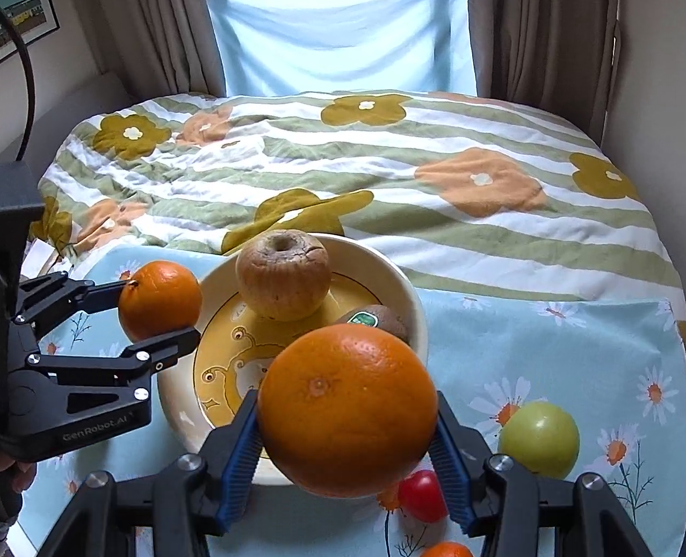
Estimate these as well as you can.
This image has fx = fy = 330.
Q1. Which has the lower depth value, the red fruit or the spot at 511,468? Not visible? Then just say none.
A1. The spot at 511,468

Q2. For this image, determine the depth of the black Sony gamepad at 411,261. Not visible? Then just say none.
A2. none

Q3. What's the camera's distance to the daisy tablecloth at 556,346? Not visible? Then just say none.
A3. Roughly 224 mm

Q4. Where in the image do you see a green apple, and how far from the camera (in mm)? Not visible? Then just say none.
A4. 539,442, 143 mm

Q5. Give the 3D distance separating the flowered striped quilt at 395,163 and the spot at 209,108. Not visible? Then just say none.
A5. Roughly 891 mm

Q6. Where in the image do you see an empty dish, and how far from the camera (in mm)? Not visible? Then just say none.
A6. none

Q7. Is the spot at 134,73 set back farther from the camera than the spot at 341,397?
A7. Yes

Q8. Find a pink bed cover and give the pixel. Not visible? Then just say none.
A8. none

